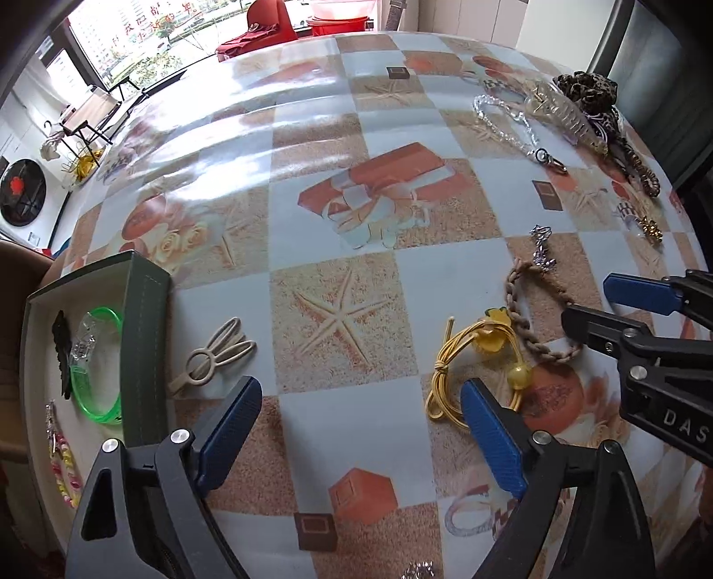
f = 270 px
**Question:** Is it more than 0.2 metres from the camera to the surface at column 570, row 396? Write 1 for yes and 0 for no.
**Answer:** 0

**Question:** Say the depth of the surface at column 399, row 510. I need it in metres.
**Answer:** around 0.101 metres

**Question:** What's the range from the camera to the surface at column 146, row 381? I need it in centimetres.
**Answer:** around 10.7 centimetres

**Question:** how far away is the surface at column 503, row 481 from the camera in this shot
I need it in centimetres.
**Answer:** around 6.3 centimetres

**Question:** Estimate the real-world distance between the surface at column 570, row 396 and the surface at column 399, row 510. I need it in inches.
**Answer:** around 4.2 inches

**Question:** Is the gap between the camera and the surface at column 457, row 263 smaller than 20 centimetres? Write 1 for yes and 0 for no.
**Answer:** 1

